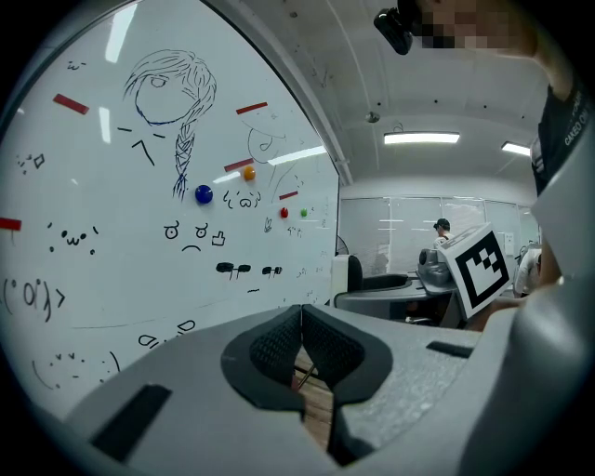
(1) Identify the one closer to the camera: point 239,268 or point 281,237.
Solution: point 239,268
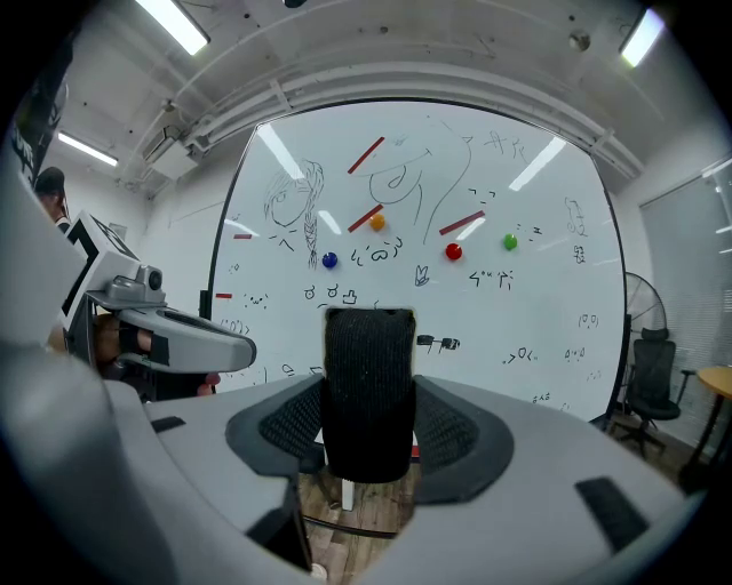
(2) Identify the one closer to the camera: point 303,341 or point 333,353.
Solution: point 333,353
